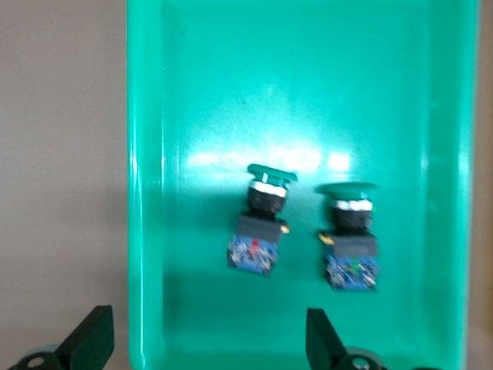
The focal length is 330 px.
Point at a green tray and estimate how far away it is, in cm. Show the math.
Location: (329, 86)
Opposite edges: (128, 191), (470, 191)
Span in the image = 470 - 128 = 342 px
Real span ≈ 25.3 cm
Distance = focal length · real span / span in the image = 330 · 25.3 / 342 = 24.4 cm
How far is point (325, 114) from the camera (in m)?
0.26
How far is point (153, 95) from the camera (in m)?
0.26
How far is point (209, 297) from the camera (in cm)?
27.4
